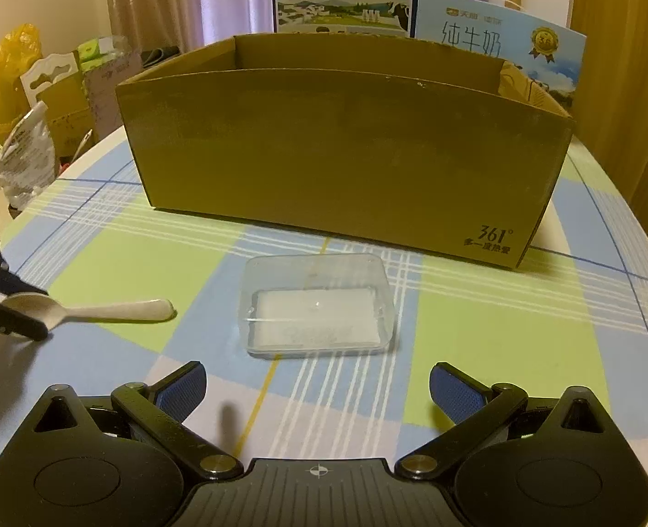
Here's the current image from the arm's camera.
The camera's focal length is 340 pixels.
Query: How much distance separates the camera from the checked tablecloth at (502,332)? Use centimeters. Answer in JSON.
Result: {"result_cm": 20.3}
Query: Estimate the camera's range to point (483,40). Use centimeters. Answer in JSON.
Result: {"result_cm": 39.7}
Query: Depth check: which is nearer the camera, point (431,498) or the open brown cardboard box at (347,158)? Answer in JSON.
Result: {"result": "point (431,498)"}
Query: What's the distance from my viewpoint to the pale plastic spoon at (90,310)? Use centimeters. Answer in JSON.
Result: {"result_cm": 20.4}
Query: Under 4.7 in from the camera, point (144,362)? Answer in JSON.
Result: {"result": false}
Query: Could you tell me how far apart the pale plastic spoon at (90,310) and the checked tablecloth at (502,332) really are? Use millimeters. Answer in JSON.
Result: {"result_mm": 288}
